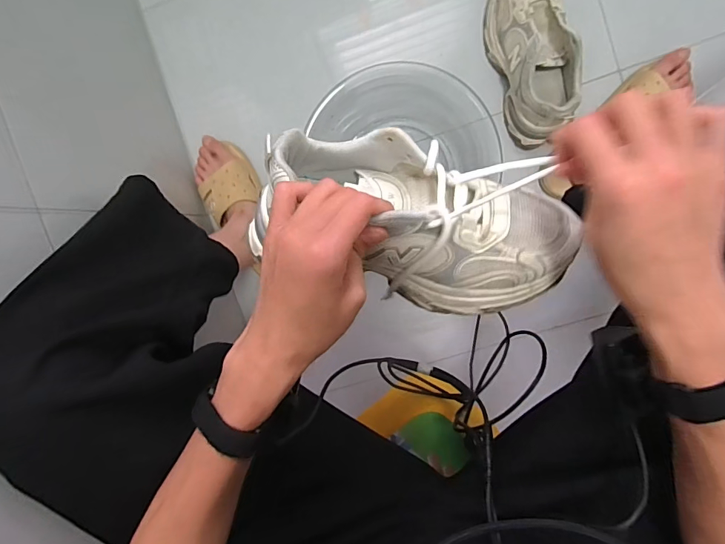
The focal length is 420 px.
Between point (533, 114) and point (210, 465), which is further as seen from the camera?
point (533, 114)

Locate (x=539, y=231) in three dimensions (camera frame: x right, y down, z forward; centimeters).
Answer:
(14.7, -3.4, 35.2)

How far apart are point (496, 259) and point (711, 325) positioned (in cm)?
14.3

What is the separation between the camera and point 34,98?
1.835 ft

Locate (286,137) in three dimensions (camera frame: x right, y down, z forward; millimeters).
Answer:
(-60, -106, 332)

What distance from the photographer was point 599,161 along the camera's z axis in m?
0.260

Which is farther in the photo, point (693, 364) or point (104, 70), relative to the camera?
point (104, 70)

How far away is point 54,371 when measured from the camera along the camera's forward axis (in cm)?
30.0

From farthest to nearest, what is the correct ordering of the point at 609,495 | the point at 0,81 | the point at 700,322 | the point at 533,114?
the point at 533,114, the point at 0,81, the point at 609,495, the point at 700,322

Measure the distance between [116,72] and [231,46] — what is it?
0.209 metres

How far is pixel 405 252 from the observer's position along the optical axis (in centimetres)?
33.5

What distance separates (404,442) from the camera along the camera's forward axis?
0.598 metres

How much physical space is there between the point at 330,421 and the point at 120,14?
762 mm

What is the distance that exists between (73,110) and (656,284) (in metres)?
0.745

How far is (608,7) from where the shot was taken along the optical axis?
28.30 inches

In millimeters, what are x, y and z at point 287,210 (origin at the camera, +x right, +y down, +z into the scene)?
(-54, -44, 302)

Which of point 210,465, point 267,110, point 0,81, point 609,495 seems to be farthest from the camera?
point 267,110

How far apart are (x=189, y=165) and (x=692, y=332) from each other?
82.2 cm

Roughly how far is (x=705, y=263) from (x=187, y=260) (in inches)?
19.61

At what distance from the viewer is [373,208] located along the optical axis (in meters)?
0.284

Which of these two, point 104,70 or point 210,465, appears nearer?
point 210,465

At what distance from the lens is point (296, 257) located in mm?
264

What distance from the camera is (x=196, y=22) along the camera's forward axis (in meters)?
0.771
